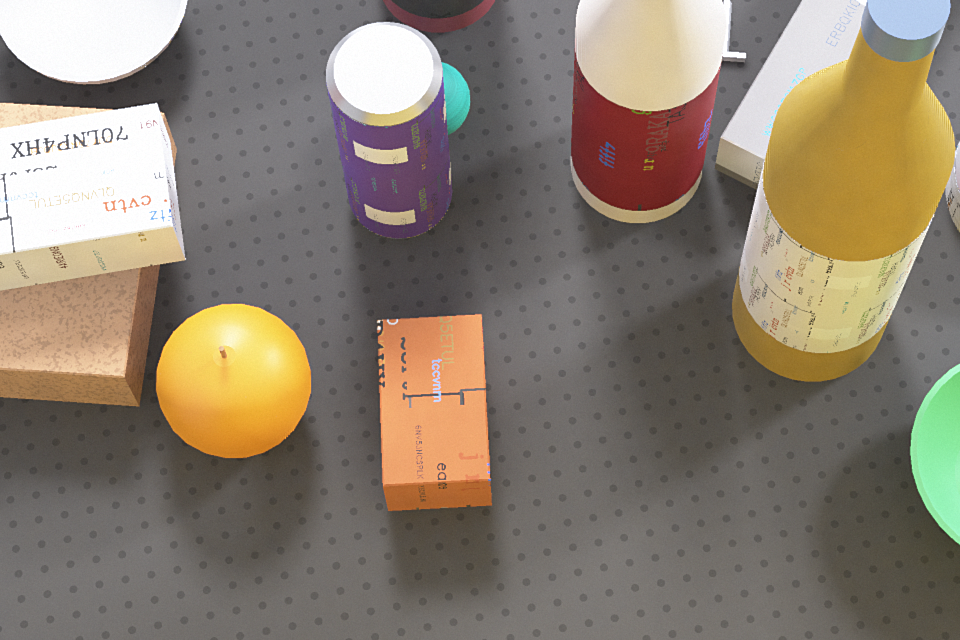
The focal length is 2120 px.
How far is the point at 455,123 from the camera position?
107.0 cm

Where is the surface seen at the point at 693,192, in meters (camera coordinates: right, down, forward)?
(0.108, -0.065, 1.074)

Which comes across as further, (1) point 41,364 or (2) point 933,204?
(1) point 41,364

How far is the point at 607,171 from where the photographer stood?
1.027 meters

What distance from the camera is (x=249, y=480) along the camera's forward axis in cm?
102.7

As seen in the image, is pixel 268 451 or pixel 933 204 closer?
pixel 933 204

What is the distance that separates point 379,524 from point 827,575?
21.4 cm

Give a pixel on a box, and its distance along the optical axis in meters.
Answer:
[433,413], 0.994 meters

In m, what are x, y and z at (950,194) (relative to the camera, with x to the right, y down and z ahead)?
(0.235, -0.063, 1.058)

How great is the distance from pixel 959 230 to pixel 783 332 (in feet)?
0.424

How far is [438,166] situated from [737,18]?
20.2 centimetres

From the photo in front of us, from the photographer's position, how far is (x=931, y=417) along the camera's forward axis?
1006 mm

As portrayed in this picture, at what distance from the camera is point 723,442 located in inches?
40.51

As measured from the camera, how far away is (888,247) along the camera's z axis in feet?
2.923

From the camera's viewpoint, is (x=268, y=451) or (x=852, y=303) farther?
(x=268, y=451)

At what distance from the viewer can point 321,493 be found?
3.360 ft

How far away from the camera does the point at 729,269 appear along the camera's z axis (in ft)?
3.485

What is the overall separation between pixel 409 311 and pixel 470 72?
13.7cm
